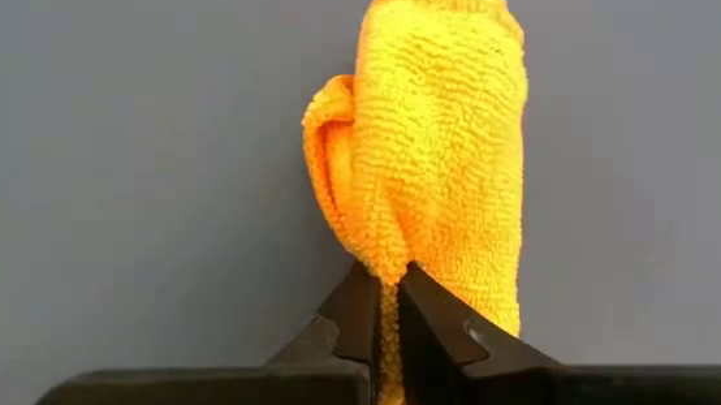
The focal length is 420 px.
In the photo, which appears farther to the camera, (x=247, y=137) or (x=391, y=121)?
(x=247, y=137)

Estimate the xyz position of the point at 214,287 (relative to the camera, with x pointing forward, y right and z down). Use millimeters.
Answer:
(135, -48, 28)

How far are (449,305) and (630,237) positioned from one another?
165 millimetres

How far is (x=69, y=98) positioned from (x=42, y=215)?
0.037m

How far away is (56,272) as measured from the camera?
0.120 meters

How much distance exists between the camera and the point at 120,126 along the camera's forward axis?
5.10 inches

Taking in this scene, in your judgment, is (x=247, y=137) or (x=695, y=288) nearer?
(x=247, y=137)

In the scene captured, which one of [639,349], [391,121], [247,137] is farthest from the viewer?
[639,349]

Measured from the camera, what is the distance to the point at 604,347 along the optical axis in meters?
0.190

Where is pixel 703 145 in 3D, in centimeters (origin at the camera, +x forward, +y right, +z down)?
(22.3, 17.8, -3.0)

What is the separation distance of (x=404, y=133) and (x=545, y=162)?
0.368 feet

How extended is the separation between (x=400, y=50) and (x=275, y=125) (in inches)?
2.33

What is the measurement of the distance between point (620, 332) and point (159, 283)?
0.196 metres

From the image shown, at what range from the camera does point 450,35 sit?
0.106 metres

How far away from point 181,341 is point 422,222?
86 millimetres

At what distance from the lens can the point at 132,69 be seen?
0.133 meters

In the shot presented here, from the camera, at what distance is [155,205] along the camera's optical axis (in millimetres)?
131

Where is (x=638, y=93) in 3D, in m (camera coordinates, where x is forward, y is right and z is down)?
(0.211, 0.136, -0.054)

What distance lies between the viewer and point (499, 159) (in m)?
0.108

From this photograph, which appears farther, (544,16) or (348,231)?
(544,16)

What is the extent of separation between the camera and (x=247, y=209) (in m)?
0.141

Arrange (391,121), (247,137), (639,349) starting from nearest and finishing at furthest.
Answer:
(391,121)
(247,137)
(639,349)

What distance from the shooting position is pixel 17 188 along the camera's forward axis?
0.389 ft
